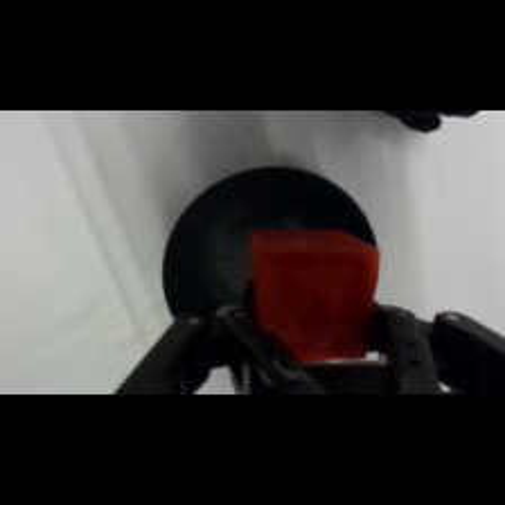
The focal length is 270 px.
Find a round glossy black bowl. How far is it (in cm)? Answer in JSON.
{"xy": [206, 269], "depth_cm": 26.1}
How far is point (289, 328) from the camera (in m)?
0.12
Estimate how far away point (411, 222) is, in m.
0.27
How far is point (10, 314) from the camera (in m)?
0.27
